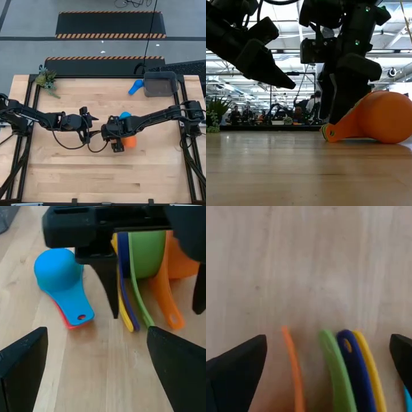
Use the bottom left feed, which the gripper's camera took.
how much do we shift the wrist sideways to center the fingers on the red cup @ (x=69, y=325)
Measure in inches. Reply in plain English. Taken left-right from the claw, the red cup @ (x=69, y=325) is located 0.9 in left.
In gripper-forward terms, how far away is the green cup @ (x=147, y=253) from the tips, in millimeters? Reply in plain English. Looking down the gripper's axis, the fingertips are behind the green cup @ (x=147, y=253) by 106 mm.
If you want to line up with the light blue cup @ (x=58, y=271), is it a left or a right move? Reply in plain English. To line up with the light blue cup @ (x=58, y=271), the gripper must shift left.
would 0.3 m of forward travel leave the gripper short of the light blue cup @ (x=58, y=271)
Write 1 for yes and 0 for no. 0
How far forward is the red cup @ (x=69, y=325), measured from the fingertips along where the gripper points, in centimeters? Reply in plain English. Along the gripper's pointing direction, the red cup @ (x=69, y=325) lies ahead of the fingertips by 10.8 cm.
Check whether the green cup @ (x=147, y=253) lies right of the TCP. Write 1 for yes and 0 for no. 1
